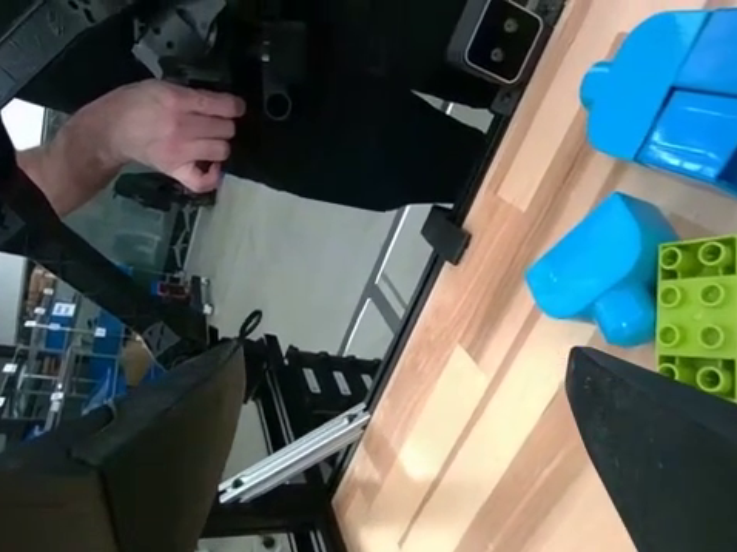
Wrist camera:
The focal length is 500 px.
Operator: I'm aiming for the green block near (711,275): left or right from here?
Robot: right
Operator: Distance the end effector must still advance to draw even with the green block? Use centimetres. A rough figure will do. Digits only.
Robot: 9
